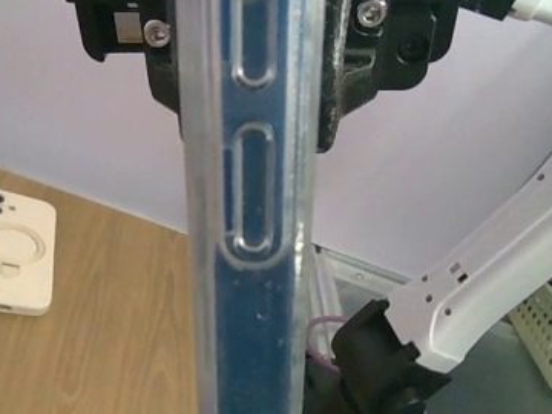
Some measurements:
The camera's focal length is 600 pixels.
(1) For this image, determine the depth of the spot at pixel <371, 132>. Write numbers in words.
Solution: Seven hundred twenty-five millimetres
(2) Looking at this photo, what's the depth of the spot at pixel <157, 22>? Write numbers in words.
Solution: One hundred forty-two millimetres
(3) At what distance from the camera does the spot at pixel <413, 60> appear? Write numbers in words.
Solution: One hundred sixty millimetres
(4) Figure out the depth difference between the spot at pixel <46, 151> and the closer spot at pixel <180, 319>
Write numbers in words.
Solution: One hundred seventeen millimetres
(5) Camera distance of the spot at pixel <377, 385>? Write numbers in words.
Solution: Four hundred fifty-four millimetres
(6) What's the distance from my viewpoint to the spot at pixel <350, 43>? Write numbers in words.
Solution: One hundred thirty-five millimetres
